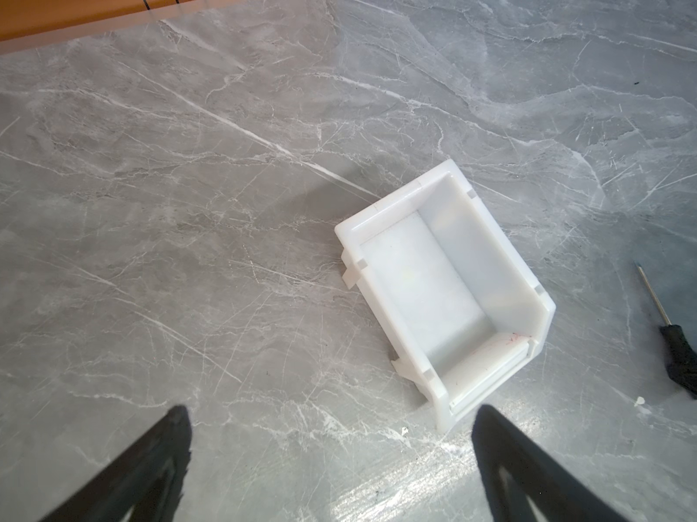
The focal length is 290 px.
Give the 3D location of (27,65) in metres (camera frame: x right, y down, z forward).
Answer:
(-0.361, -0.206, 0.311)

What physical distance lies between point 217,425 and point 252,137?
276mm

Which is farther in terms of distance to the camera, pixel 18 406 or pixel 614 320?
pixel 614 320

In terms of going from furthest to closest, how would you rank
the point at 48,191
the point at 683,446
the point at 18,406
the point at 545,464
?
the point at 683,446 > the point at 48,191 > the point at 18,406 > the point at 545,464

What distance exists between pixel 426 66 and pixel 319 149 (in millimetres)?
184

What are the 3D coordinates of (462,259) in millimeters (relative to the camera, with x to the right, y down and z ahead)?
(114, -2, 301)

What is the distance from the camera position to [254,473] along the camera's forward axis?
25.5 centimetres

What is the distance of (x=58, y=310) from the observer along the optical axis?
0.262 m

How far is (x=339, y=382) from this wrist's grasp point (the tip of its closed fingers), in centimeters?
19.5

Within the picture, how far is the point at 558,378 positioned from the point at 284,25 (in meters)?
0.496

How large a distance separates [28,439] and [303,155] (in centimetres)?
34.7

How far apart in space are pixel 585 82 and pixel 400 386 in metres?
0.451

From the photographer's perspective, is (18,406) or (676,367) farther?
(676,367)

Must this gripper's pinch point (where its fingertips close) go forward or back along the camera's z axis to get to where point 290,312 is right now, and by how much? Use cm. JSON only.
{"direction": "forward", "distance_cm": 19.4}

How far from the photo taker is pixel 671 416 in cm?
31.7

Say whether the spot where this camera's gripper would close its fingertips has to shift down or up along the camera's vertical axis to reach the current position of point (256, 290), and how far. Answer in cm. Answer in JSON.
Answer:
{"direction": "up", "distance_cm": 2.2}

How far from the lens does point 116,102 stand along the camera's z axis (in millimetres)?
315

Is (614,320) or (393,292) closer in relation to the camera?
(393,292)

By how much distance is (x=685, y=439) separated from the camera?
312 mm

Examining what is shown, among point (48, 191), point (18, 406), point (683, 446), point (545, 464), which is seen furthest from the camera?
point (683, 446)

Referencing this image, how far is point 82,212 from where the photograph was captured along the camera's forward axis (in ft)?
0.930

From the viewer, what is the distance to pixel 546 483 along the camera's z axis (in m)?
0.069

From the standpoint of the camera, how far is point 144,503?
2.87 inches

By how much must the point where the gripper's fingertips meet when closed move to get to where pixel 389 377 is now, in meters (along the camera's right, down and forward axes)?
(0.043, 0.056, 0.193)

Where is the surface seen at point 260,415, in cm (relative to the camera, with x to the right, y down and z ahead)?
(-8.0, 13.1, 26.5)

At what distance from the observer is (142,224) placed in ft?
0.948

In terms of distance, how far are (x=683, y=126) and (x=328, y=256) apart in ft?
1.673
